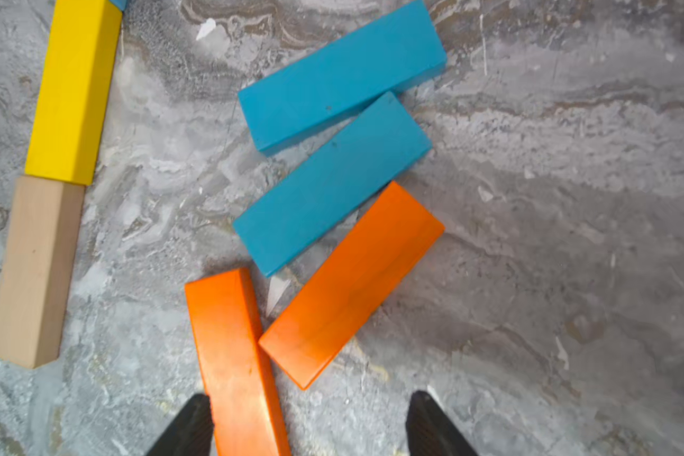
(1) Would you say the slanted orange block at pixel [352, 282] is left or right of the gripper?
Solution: Right
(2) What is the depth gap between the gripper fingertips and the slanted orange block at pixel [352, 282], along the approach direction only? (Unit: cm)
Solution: Roughly 6.2 centimeters
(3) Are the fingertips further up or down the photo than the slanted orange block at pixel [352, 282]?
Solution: Down
